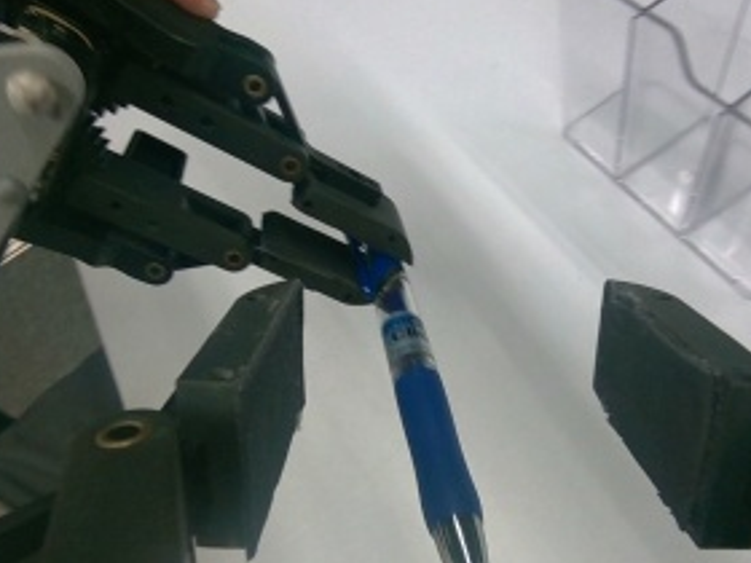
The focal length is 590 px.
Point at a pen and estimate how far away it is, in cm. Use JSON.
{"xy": [449, 497], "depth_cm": 11.4}
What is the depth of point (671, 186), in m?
0.237
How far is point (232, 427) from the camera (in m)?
0.067
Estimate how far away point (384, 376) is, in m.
0.266
